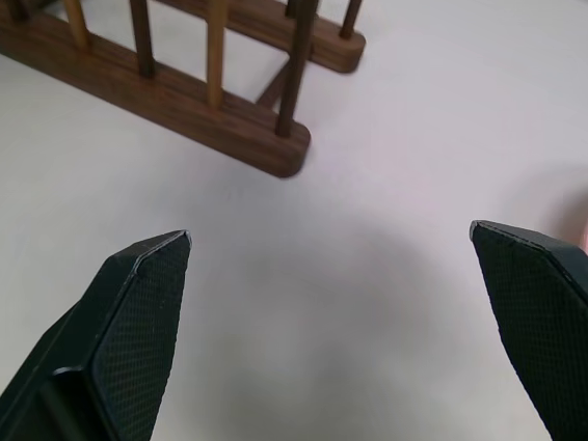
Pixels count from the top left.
Query: How far does point (357, 230) lie from the point of view of this shot?
Result: Approximately 193 mm.
Query: Tell me if point (328, 88) is farther away than point (290, 325). Write 1 for yes and 0 for no.
Result: 1
Query: what is distance of point (164, 310) to the camera
Result: Approximately 83 mm.
Query: distance camera point (155, 89)
Result: Approximately 205 mm.
Query: how far away is point (155, 139) from the camera in this shot
Result: Approximately 207 mm.
Query: I want to know how far point (155, 139) is from point (328, 88).
Result: Approximately 111 mm.
Query: Give an estimate of the distance between point (290, 325) and point (357, 230).
Result: Approximately 60 mm.
